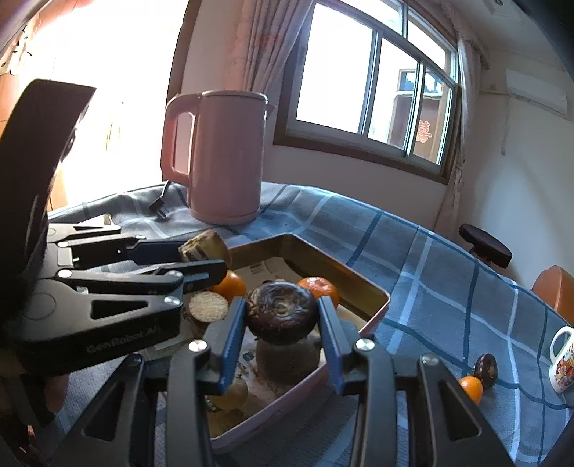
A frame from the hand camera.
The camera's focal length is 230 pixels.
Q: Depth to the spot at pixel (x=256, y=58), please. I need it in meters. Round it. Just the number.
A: 0.76
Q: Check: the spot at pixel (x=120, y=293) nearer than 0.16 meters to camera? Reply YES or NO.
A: YES.
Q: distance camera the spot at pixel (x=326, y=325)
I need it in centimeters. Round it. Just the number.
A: 9
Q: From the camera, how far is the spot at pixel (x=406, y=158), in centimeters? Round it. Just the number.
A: 158
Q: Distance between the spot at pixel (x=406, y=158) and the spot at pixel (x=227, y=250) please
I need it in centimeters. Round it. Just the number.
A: 186
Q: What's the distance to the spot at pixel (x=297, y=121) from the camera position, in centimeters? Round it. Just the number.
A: 113
